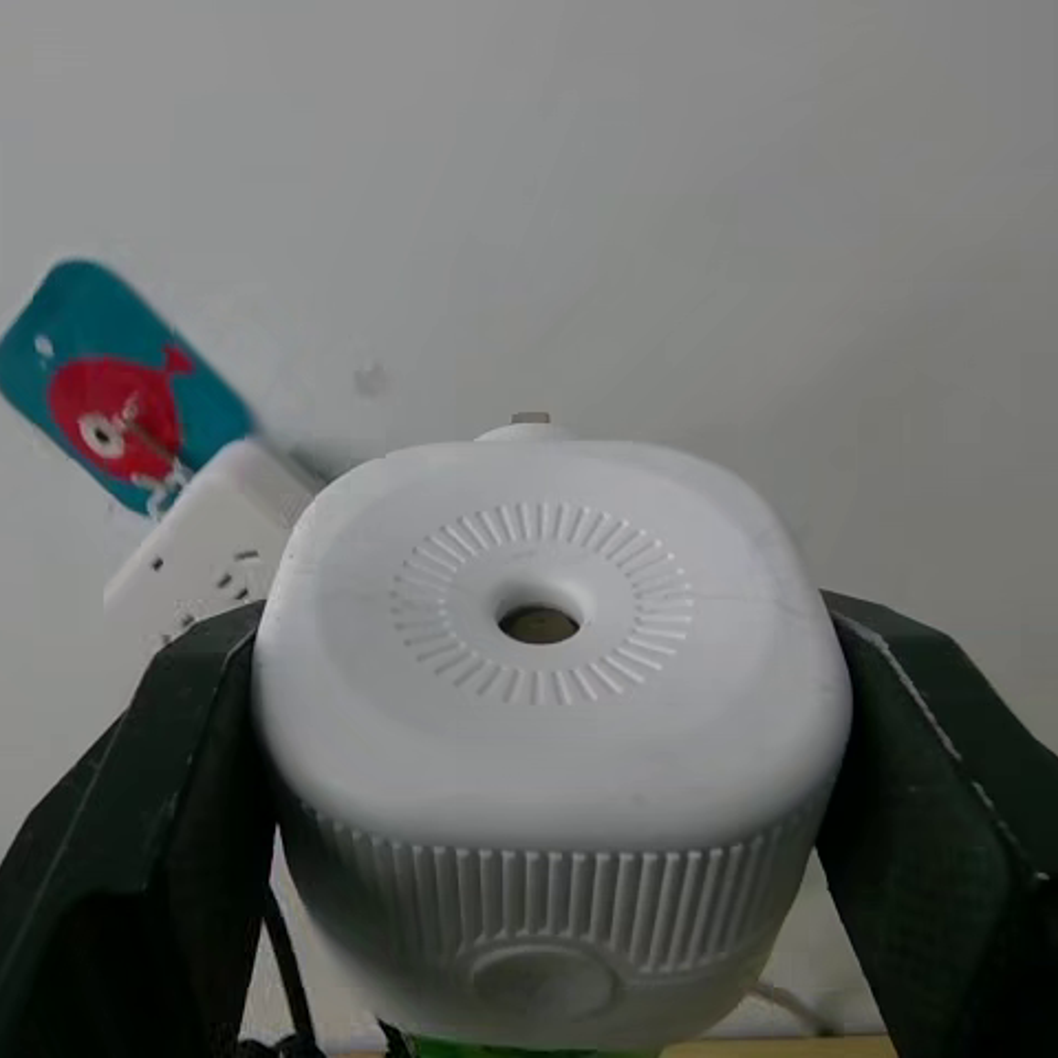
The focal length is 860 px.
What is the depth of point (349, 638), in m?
0.080
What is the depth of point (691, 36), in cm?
18.3
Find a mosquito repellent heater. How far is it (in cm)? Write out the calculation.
Pixel: (552, 682)
Edge pixels: (263, 736), (845, 736)
Apparent size = 845 − 263 = 582 px
Actual size ≈ 5.0 cm
Distance = focal length × actual size ÷ apparent size = 860 × 5.0 ÷ 582 = 7.4 cm
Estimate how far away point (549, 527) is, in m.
0.095
